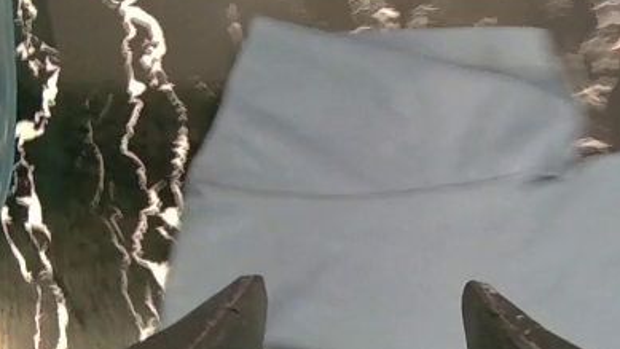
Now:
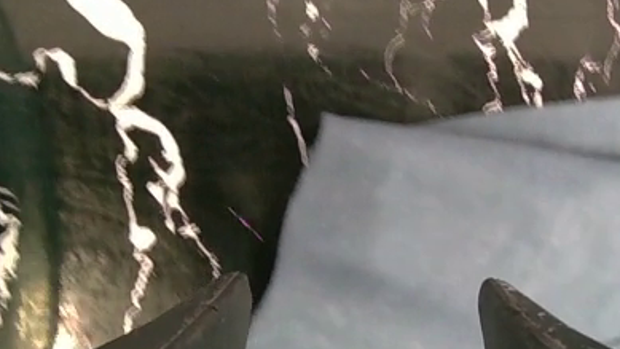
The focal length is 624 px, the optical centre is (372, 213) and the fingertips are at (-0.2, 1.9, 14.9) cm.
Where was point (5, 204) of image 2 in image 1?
[52, 59]
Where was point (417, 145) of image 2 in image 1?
[316, 44]
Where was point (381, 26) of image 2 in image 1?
out of view
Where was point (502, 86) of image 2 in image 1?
[370, 17]
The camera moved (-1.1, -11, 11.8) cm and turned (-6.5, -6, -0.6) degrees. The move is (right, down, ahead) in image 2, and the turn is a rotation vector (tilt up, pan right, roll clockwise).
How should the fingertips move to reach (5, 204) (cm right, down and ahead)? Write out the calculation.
Same point in image 1: (52, 59)
Lens distortion: small
With the camera's turn undone = (52, 59) rotated by (6.5, 6, 0.6) degrees = (123, -12)
Shift in y = -12 - 204 = -216 px
Pixels from centre = -12 - 213 = -225 px
Depth = (focal length * move down - pixels from centre * move ahead) / shift = (624 * (-11) - (-225) * 11.8) / (-216) = (-6864 - (-2655)) / (-216) = -4209 / (-216) = 19.5 cm
Right of the camera = (x - centre x) * depth / focal length = (5 - 372) * 19.5 / 624 = -11.5 cm
Down from the camera = (y - centre y) * depth / focal length = (204 - 213) * 19.5 / 624 = -0.3 cm
Offset = (right, down, depth) - fingertips = (-11.5, -0.3, 19.5) - (-0.2, 1.9, 14.9) = (-11.3, -2.2, 4.6) cm
Between the fingers? no
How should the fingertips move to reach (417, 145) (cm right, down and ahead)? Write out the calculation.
Same point in image 1: (316, 44)
Lens distortion: small
With the camera's turn undone = (316, 44) rotated by (6.5, 6, 0.6) degrees = (383, -34)
Shift in y = -34 - 145 = -179 px
Pixels from centre = -34 - 213 = -247 px
Depth = (focal length * move down - pixels from centre * move ahead) / shift = (624 * (-11) - (-247) * 11.8) / (-179) = (-6864 - (-2914.6)) / (-179) = -3949.4 / (-179) = 22.1 cm
Right of the camera = (x - centre x) * depth / focal length = (417 - 372) * 22.1 / 624 = 1.6 cm
Down from the camera = (y - centre y) * depth / focal length = (145 - 213) * 22.1 / 624 = -2.4 cm
Offset = (right, down, depth) - fingertips = (1.6, -2.4, 22.1) - (-0.2, 1.9, 14.9) = (1.8, -4.3, 7.2) cm
Between the fingers? no
